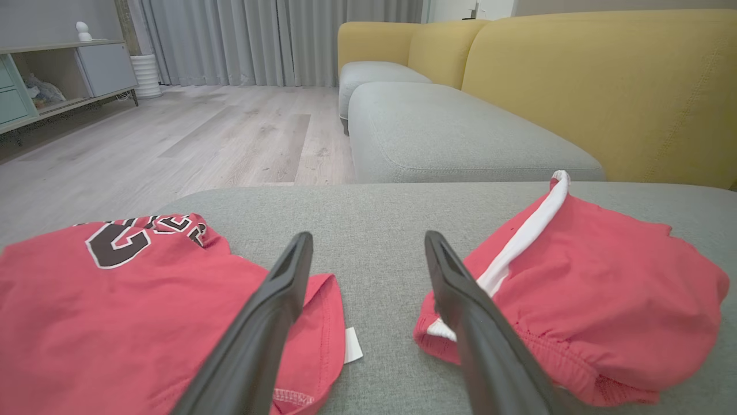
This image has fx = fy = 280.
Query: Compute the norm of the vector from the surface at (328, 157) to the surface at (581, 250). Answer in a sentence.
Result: The surface at (328, 157) and the surface at (581, 250) sit about 54.6 in from each other.
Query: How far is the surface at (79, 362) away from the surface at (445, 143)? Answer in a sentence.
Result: The direct distance between the surface at (79, 362) and the surface at (445, 143) works out to 26.7 in.
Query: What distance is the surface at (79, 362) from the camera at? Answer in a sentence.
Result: The surface at (79, 362) lies at roughly 6.3 in from the camera.
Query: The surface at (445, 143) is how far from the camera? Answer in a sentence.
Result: From where the picture was taken, the surface at (445, 143) is about 26.3 in away.
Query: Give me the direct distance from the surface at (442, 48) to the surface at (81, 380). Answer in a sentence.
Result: Measured in 3D, the distance from the surface at (442, 48) to the surface at (81, 380) is 82.7 in.
